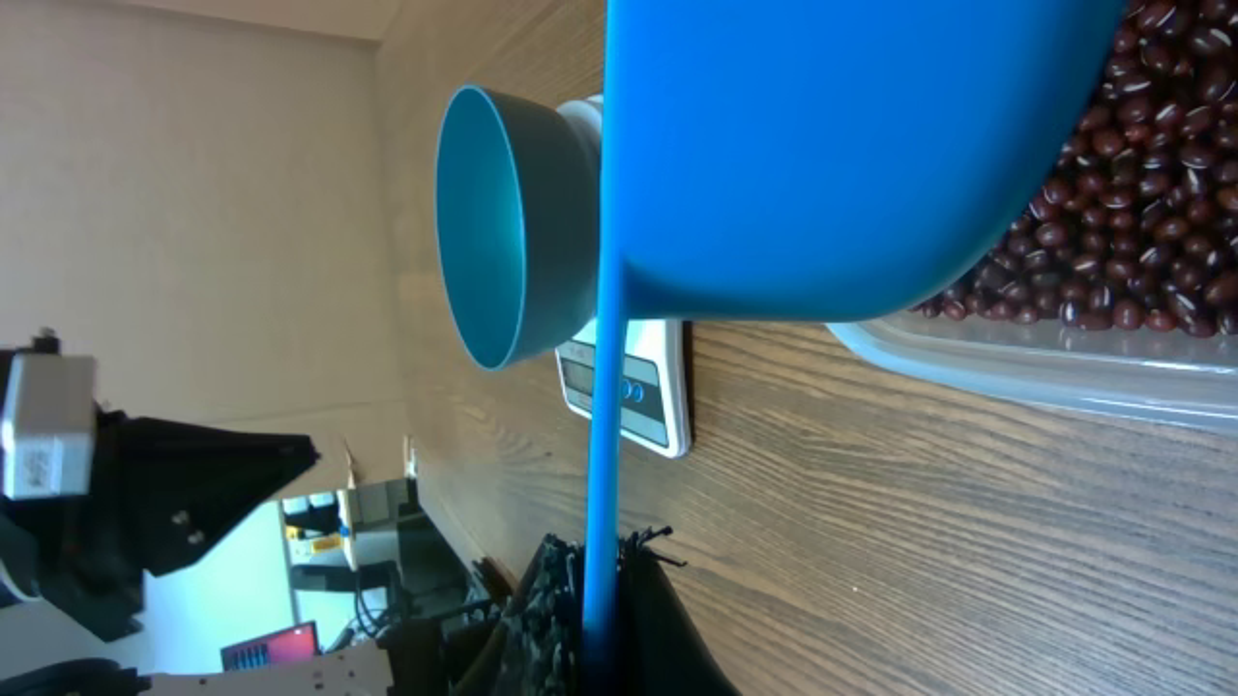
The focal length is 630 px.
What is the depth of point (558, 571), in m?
0.080
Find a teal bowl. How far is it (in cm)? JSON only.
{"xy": [517, 167], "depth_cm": 30.3}
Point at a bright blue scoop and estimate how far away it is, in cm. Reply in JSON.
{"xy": [836, 136], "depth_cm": 6.5}
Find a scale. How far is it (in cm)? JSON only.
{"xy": [654, 428], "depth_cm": 38.9}
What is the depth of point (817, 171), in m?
0.066
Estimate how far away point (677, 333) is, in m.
0.363
